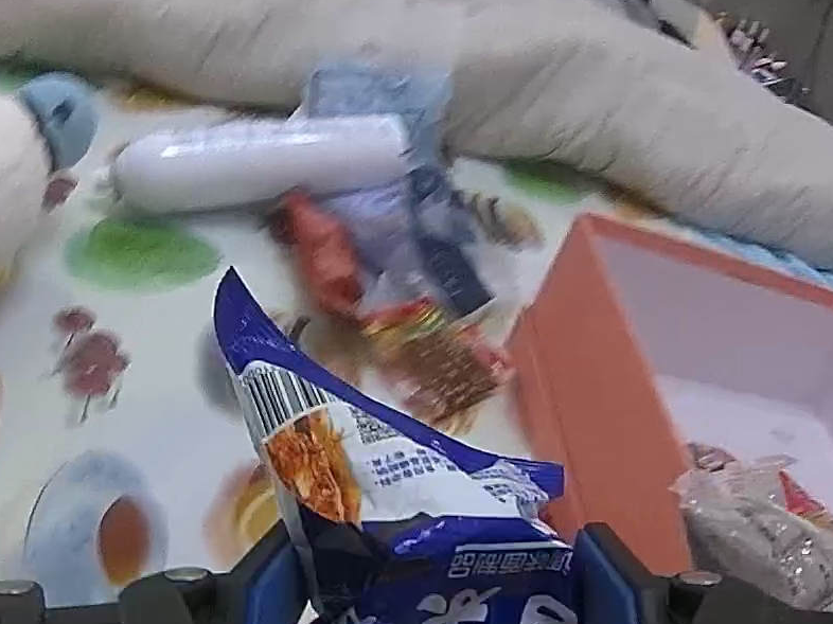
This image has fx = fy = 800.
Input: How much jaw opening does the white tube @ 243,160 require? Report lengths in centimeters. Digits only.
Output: 6.0
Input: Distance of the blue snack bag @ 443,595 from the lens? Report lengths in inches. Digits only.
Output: 5.2
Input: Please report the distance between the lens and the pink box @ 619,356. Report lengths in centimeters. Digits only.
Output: 42.1
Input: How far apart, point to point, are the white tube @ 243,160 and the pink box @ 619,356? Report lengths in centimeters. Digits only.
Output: 29.5
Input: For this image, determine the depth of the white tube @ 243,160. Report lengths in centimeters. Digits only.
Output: 53.4
